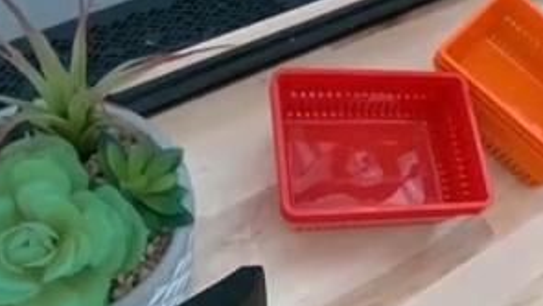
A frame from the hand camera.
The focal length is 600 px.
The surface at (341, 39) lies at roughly 55.2 cm from the camera.
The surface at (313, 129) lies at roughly 49.0 cm from the camera.
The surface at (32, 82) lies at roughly 29.6 cm from the camera.
